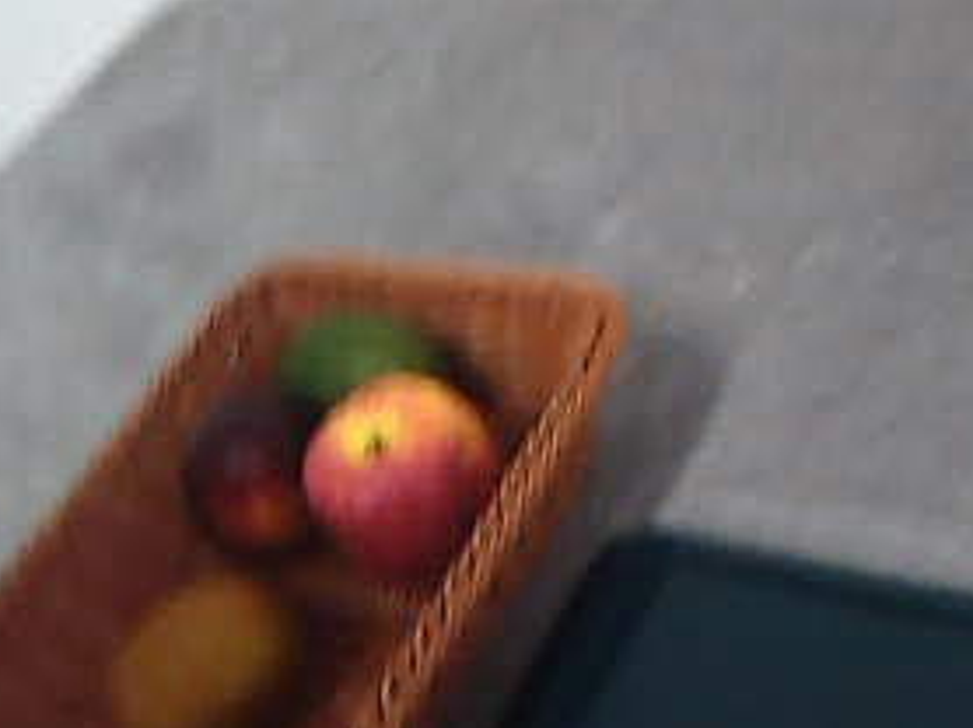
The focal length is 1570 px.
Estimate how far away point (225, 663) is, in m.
0.56
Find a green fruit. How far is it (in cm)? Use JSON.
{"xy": [358, 351], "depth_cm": 61.1}
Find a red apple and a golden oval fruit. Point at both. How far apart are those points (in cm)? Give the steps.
Red apple: at (393, 463), depth ≈ 55.0 cm
Golden oval fruit: at (201, 663), depth ≈ 55.8 cm
Offset in the image plane ≈ 9.8 cm
Depth offset = 55.8 − 55.0 = 0.8 cm
Distance = √(offset in the image plane² + depth offset²) = √(9.8² + 0.8²) = 9.8 cm
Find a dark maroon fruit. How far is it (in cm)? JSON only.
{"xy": [246, 477], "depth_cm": 59.0}
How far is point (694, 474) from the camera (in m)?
0.60
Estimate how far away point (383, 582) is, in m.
0.59
